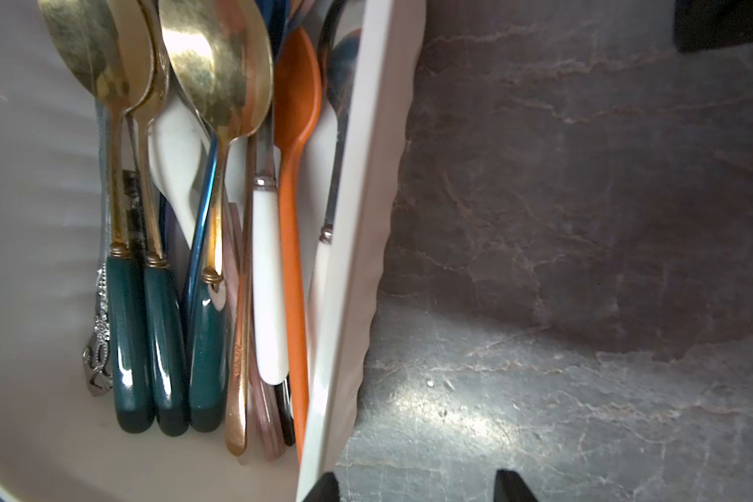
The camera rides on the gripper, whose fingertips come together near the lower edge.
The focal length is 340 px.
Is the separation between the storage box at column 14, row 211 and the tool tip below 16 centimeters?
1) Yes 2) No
2)
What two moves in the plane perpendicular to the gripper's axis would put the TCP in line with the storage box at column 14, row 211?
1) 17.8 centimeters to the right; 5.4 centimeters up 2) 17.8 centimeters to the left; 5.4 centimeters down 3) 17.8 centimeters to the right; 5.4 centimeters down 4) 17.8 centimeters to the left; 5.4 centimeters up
4)
